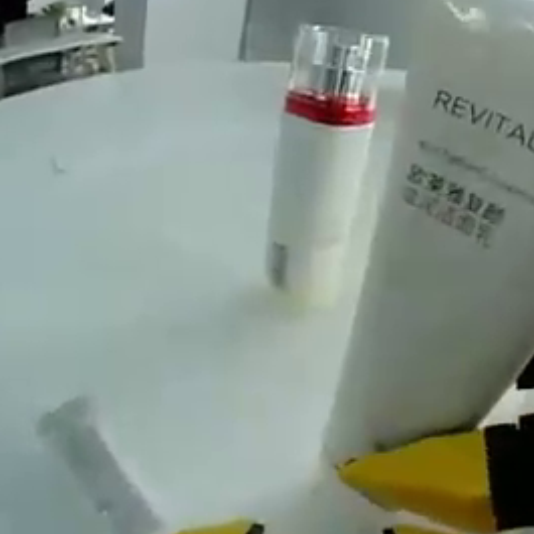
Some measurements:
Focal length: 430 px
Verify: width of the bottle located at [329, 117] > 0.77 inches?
yep
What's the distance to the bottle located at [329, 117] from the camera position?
about 7.2 inches
